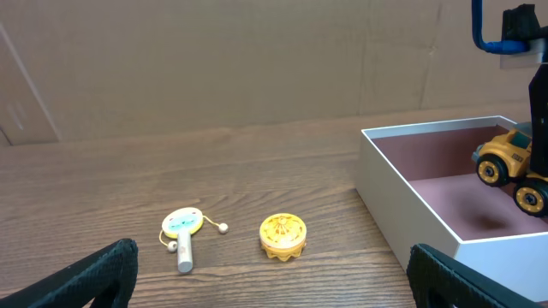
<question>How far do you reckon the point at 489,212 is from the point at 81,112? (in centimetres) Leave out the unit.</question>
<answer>73.1</answer>
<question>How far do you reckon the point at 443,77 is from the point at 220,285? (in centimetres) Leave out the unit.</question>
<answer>61.1</answer>
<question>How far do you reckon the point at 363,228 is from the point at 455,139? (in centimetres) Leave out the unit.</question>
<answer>17.9</answer>
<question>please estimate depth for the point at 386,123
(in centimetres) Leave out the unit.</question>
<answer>58.1</answer>
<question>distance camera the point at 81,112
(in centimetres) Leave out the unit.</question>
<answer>58.1</answer>
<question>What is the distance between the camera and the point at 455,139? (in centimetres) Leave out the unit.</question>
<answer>36.9</answer>
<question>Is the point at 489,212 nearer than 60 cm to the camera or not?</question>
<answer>Yes</answer>
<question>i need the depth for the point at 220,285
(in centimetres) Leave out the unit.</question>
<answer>27.6</answer>
